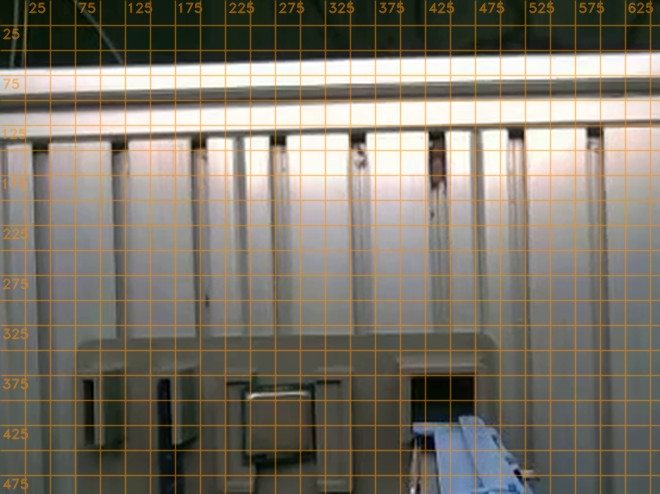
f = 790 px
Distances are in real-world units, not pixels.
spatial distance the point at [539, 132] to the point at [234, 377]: 8 inches
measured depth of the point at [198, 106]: 16 inches
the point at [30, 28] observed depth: 53 inches
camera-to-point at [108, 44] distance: 52 inches
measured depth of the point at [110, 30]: 52 inches
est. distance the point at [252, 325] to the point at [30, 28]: 43 inches
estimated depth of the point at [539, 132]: 16 inches
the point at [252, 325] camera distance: 16 inches
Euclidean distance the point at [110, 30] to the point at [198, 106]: 39 inches
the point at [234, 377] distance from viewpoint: 15 inches
